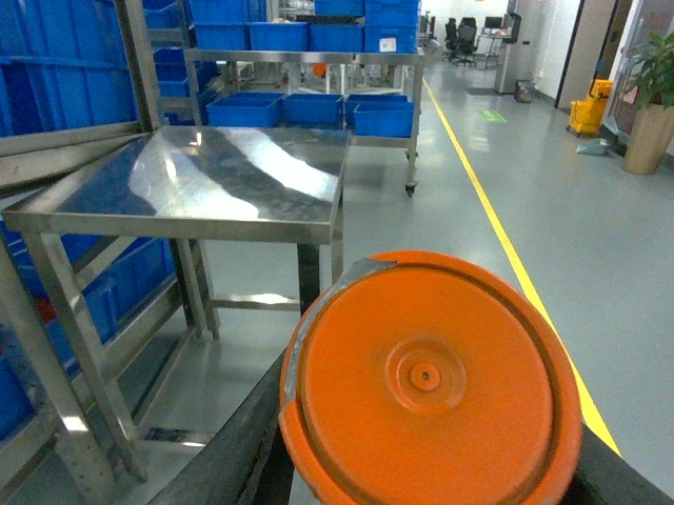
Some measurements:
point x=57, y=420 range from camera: 858 millimeters
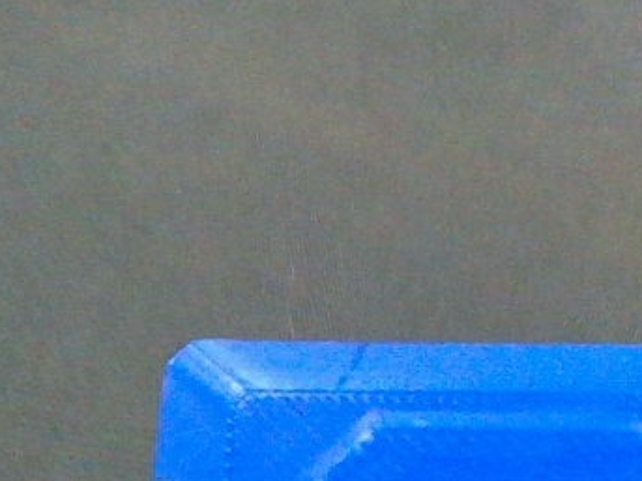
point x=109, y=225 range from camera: 282 millimeters
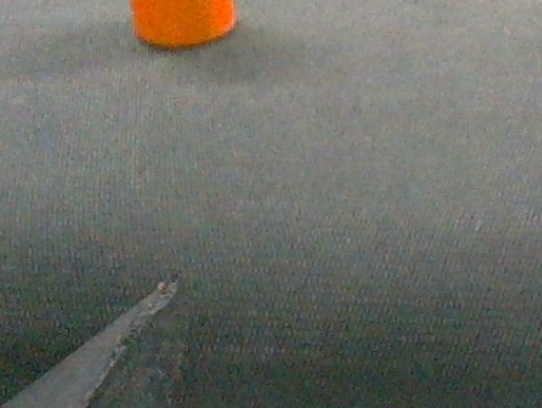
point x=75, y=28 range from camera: 339 millimeters
